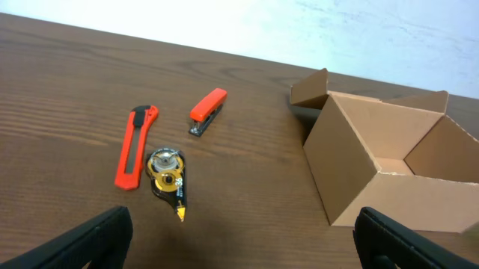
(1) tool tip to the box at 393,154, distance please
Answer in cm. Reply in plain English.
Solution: Right now, the box at 393,154 is 38.8 cm from the gripper tips.
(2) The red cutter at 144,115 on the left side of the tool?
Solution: Yes
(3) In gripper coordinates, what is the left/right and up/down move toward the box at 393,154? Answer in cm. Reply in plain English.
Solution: To center the box at 393,154 on the tool axis, the gripper moves 24.8 cm to the right and 12.9 cm down.
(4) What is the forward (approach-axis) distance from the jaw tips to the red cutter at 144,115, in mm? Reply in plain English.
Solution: The red cutter at 144,115 lies ahead of the gripper tips, along the gripper axis, by 248 mm.
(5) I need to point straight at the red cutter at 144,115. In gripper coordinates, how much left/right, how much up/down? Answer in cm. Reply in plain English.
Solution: To line the gripper up with the red cutter at 144,115 in its own frame, it should move 13.7 cm to the left and 5.3 cm down.
